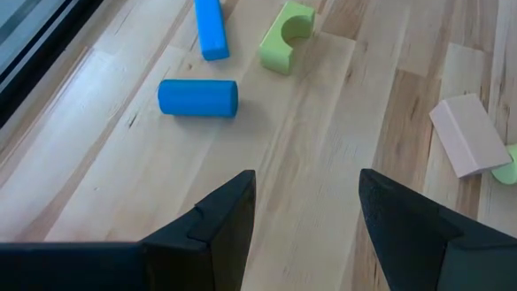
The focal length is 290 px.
<question>Sweeping upward from the bottom border of the picture, would the tan block @ [468, 135] be reached after the blue bar?</question>
<answer>No</answer>
<question>Turn this picture upside down. Is the green arch then on the right or left of the blue cylinder @ [198, 98]?</question>
<answer>Left</answer>
<question>If the blue bar rolls and bumps the tan block @ [468, 135], does the tan block @ [468, 135] get pushed left or right as the camera sees it?</question>
<answer>Right</answer>
<question>Reading the image from its left edge, does the blue bar come later than the tan block @ [468, 135]?</question>
<answer>No</answer>
<question>Which of the green arch or the blue cylinder @ [198, 98] sits with a smaller gap to the image's upper border?</question>
<answer>The green arch</answer>
